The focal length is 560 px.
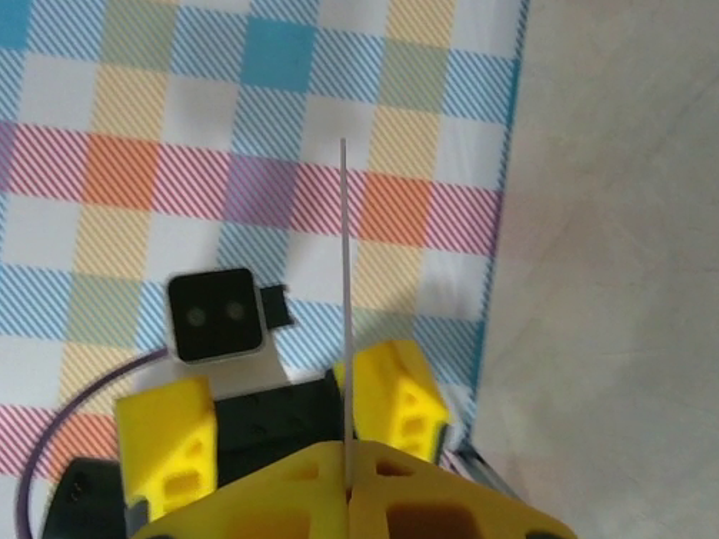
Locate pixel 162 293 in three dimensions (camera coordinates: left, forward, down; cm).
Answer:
(24.7, 69.5, 3.0)

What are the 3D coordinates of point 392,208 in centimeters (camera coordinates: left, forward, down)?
(-4.2, 73.1, -8.0)

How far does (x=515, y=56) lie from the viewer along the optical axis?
0.747m

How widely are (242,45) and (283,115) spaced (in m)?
0.102

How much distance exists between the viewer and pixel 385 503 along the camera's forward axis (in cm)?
7.1

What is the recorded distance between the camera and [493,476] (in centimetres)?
60.4

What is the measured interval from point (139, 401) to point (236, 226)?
551 millimetres

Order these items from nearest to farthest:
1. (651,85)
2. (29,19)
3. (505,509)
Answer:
1. (505,509)
2. (651,85)
3. (29,19)

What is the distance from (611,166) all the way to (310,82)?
1.313 ft

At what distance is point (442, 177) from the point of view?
73.9 centimetres

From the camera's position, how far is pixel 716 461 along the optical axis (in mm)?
314

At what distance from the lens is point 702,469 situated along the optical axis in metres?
0.324

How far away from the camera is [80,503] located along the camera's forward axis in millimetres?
265

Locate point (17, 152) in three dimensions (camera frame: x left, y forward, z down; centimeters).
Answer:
(41.9, 66.7, -14.4)

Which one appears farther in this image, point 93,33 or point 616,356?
point 93,33

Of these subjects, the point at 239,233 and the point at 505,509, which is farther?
the point at 239,233

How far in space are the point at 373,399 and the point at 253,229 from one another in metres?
0.536

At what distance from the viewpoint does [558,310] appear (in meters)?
0.509

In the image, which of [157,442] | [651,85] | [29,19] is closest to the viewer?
[157,442]

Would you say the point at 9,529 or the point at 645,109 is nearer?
the point at 645,109

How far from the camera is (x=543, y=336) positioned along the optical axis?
1.743ft

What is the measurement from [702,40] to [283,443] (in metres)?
0.361

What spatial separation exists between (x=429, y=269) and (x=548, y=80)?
0.886 ft
